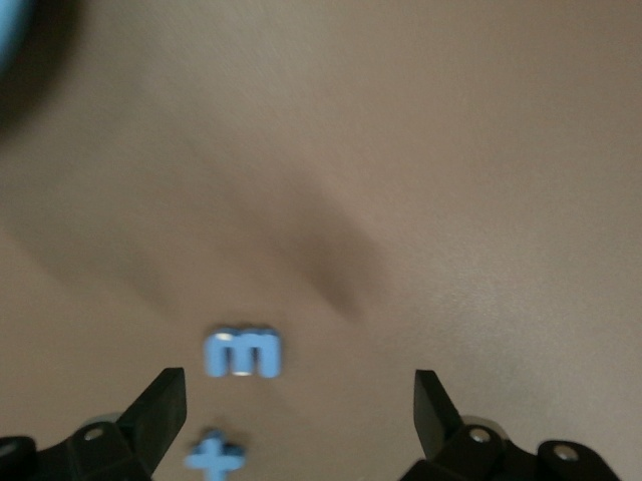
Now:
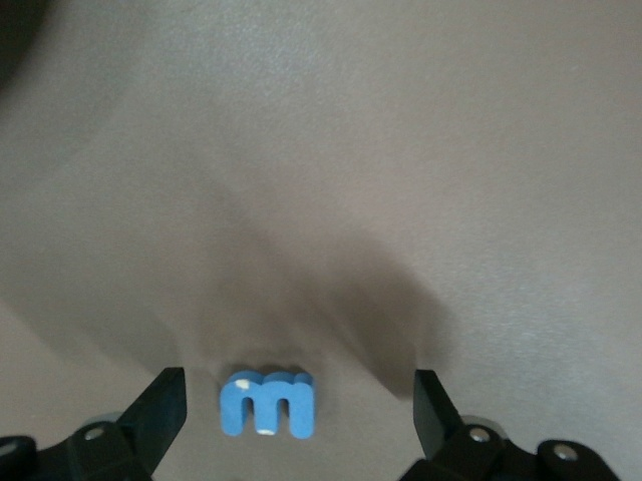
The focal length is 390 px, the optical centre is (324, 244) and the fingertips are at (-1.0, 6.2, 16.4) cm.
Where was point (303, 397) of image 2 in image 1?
[271, 345]
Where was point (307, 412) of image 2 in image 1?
[275, 357]
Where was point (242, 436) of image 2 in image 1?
[222, 377]
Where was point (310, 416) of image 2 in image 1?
[277, 360]
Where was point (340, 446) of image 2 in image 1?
[301, 383]
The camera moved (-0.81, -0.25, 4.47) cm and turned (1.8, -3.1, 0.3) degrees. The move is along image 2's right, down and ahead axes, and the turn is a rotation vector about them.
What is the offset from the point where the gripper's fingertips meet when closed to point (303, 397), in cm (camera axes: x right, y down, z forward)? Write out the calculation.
Same point in image 1: (271, 345)
Lens distortion: small
Corrected for the turn = (271, 345) rotated by (-1.8, 3.1, -0.3) degrees = (293, 358)
Shift in y = 358 - 397 = -39 px
Pixels from centre = 358 - 244 = 114 px
Depth = (focal length × move down - pixels from centre × move ahead) / shift = (390 × (-0.25) - 114 × 4.47) / (-39) = (-97.5 - 509.58) / (-39) = -607.08 / (-39) = 15.6 cm
Right of the camera = (x - centre x) × depth / focal length = (303 - 324) × 15.6 / 390 = -0.8 cm
Down from the camera = (y - centre y) × depth / focal length = (397 - 244) × 15.6 / 390 = 6.1 cm
From the fingertips = (right, down, depth) - fingertips = (-0.8, 6.1, 15.6) - (-1.0, 6.2, 16.4) = (0.2, -0.1, -0.8) cm
Would closing now pinch that exact spot? yes
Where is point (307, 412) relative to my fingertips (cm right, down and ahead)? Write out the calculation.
Same point in image 1: (275, 357)
Lens distortion: small
Corrected for the turn = (275, 357) rotated by (-1.8, 3.1, -0.3) degrees = (297, 370)
Shift in y = 370 - 412 = -42 px
Pixels from centre = 370 - 244 = 126 px
Depth = (focal length × move down - pixels from centre × move ahead) / shift = (390 × (-0.25) - 126 × 4.47) / (-42) = (-97.5 - 563.22) / (-42) = -660.72 / (-42) = 15.7 cm
Right of the camera = (x - centre x) × depth / focal length = (307 - 324) × 15.7 / 390 = -0.7 cm
Down from the camera = (y - centre y) × depth / focal length = (412 - 244) × 15.7 / 390 = 6.8 cm
From the fingertips = (right, down, depth) - fingertips = (-0.7, 6.8, 15.7) - (-1.0, 6.2, 16.4) = (0.3, 0.6, -0.7) cm
Would closing now pinch that exact spot? yes
